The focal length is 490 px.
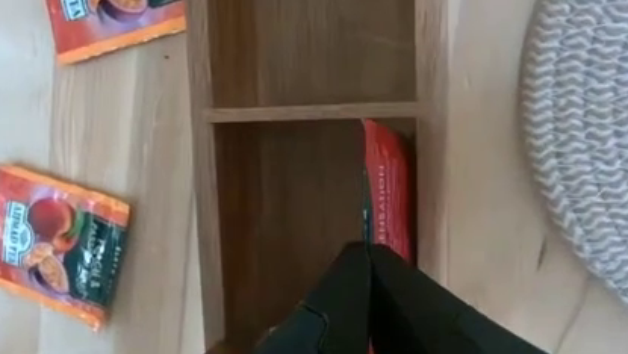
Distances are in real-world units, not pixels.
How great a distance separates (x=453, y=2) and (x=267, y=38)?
0.071 meters

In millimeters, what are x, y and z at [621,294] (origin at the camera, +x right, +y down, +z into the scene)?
(106, 41, 168)

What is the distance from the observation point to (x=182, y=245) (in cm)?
21.9

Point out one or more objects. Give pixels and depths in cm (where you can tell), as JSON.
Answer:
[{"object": "tray", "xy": [315, 112]}, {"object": "sachet", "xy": [386, 211], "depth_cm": 12.8}]

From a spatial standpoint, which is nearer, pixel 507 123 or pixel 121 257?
pixel 507 123

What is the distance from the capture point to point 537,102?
0.168m

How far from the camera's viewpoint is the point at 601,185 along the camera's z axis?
0.541 feet

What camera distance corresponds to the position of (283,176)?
195 mm

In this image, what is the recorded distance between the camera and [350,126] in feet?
0.611

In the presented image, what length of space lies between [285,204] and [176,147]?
0.188ft

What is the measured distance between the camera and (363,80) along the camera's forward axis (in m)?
0.184

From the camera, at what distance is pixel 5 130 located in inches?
9.37

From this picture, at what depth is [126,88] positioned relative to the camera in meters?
0.217

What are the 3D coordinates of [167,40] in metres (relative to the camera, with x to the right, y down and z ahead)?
(-0.063, -0.058, 0.209)

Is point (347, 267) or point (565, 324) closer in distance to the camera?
point (347, 267)

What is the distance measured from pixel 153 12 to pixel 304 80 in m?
0.073

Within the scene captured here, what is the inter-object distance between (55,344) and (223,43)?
0.179 m

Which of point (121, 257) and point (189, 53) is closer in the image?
point (189, 53)
